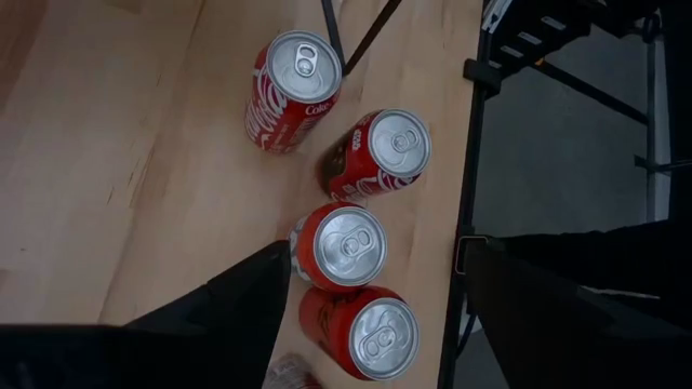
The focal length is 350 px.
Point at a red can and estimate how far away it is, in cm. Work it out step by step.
Pixel: (373, 162)
Endpoints: (362, 118), (383, 192)
Apparent span = sqrt((383 - 362)^2 + (192 - 118)^2) = 77 px
True span: about 5.9 cm
Distance from the camera = focal length * true span / apparent span = 350 * 5.9 / 77 = 26.8 cm
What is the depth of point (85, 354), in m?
0.035
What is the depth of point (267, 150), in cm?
34.7
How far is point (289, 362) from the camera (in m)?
0.331
